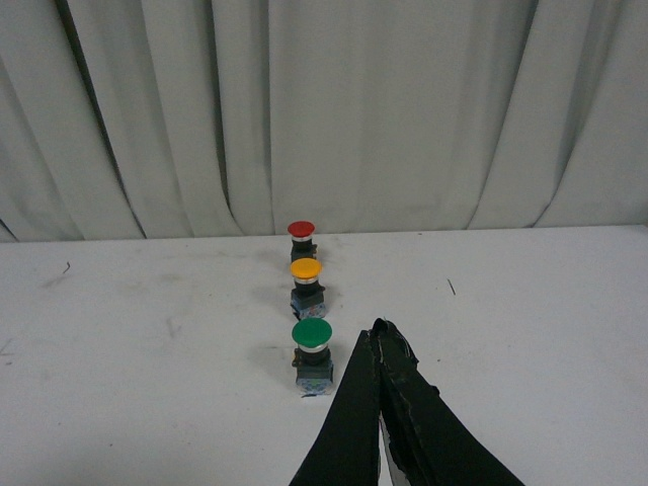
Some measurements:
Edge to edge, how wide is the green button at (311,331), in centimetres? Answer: 3.6 centimeters
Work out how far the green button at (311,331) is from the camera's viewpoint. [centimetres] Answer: 37.8 centimeters
